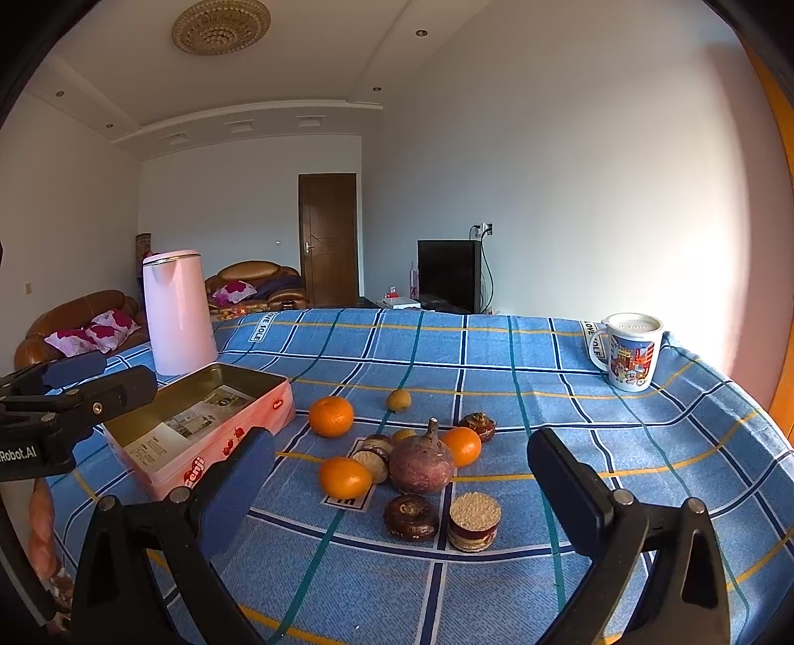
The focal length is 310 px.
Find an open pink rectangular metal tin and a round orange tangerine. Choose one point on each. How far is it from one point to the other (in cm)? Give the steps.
Open pink rectangular metal tin: pixel (208, 422), depth ≈ 30.3 cm
Round orange tangerine: pixel (331, 416), depth ≈ 28.7 cm
Difference across the image ≈ 16.3 cm
Depth difference = 30.3 - 28.7 = 1.6 cm
Total distance = √(difference across the image² + depth difference²) = √(16.3² + 1.6²) = 16.4 cm
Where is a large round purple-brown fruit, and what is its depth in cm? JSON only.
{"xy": [422, 467], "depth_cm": 20.3}
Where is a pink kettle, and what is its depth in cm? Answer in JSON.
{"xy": [179, 312], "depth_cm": 41.9}
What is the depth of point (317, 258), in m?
4.27
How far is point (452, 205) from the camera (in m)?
2.03
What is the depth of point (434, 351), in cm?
47.9
